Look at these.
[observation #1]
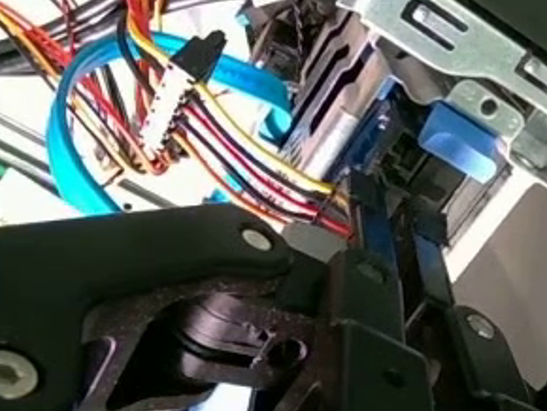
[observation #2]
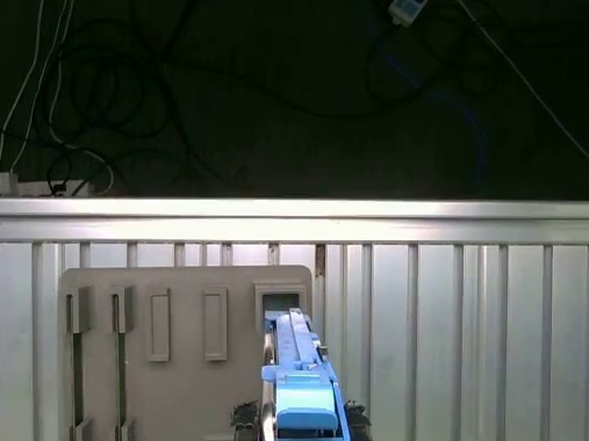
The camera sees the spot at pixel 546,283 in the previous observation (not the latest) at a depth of 24.0 cm.
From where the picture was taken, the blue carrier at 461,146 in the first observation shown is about 15.3 cm away.
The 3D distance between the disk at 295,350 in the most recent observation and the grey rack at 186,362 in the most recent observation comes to 21.7 cm.
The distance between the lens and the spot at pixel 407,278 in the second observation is 39.9 cm.
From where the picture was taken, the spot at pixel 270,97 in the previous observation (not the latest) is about 20.9 cm away.
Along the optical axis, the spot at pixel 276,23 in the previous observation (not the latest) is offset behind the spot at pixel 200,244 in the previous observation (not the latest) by 17.2 cm.
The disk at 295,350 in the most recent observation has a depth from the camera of 18.3 cm.
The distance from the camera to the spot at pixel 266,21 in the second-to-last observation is 28.1 cm.
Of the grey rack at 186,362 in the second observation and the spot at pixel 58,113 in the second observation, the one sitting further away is the spot at pixel 58,113 in the second observation.
